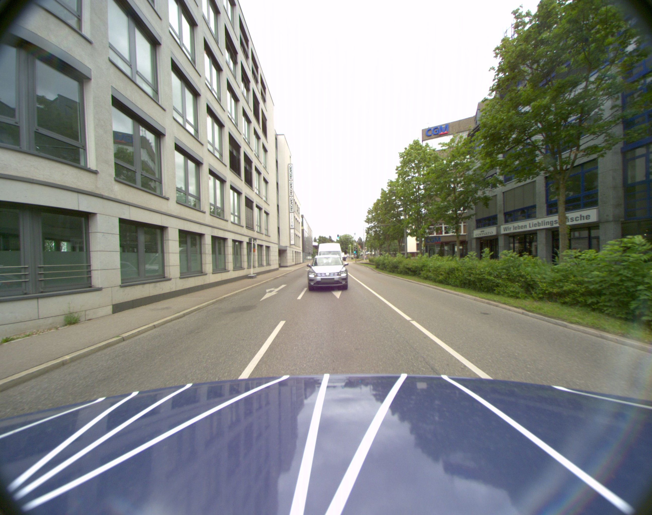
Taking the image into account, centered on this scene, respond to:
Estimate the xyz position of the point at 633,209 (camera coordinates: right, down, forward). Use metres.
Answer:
(15.90, -2.60, 11.88)

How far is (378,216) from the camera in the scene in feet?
147

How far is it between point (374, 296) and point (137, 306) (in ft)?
27.2

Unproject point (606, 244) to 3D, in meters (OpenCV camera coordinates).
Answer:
(15.45, -0.86, 12.65)

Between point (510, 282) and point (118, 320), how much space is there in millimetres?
11500

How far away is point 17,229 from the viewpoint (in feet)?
16.1

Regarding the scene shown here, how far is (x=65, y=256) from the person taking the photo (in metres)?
5.63

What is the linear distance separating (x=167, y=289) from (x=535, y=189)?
2387cm

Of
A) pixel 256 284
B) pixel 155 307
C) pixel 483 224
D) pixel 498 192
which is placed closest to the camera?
pixel 155 307

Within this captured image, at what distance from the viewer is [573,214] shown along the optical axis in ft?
46.6

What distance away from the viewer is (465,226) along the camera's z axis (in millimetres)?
34133

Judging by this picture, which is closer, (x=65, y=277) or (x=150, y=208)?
(x=65, y=277)

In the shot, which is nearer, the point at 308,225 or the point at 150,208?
the point at 150,208

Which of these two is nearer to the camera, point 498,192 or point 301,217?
point 498,192

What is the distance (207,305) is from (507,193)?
2388 centimetres

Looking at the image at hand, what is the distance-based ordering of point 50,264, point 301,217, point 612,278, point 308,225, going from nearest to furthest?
point 612,278 < point 50,264 < point 301,217 < point 308,225

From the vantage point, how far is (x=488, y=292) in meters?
8.14

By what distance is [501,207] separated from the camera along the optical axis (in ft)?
65.9

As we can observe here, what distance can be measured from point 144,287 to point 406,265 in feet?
46.7

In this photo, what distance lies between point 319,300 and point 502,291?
6286 millimetres

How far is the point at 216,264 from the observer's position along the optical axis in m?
13.0

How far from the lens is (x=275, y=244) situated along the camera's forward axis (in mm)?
26653

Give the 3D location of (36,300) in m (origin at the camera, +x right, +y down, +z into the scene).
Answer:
(-6.47, 0.90, 5.09)
